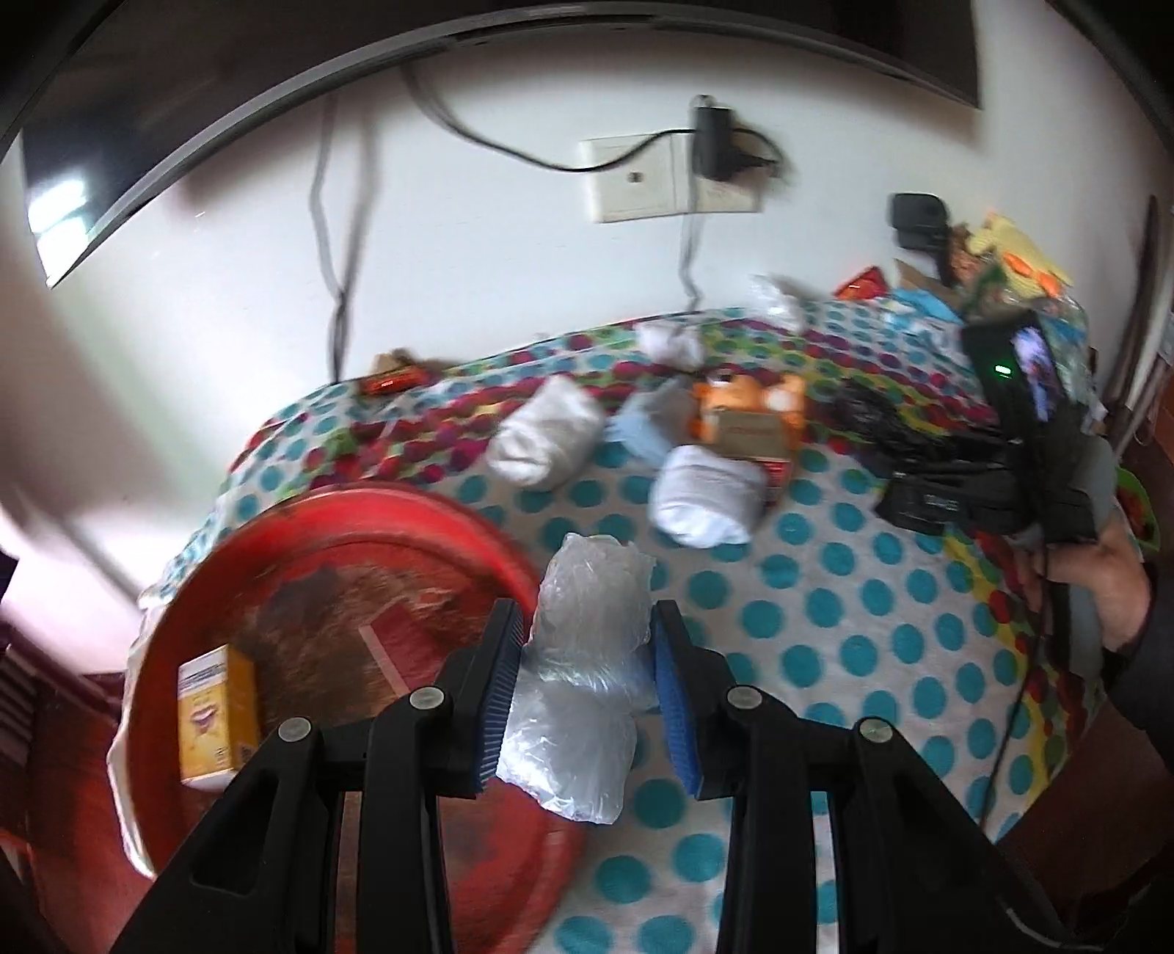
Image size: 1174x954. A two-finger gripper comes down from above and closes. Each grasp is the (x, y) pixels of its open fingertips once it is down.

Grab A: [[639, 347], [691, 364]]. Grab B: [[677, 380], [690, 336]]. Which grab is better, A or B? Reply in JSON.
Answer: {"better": "B", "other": "too_narrow"}

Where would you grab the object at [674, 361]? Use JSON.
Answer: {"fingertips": [[634, 352], [710, 358]]}

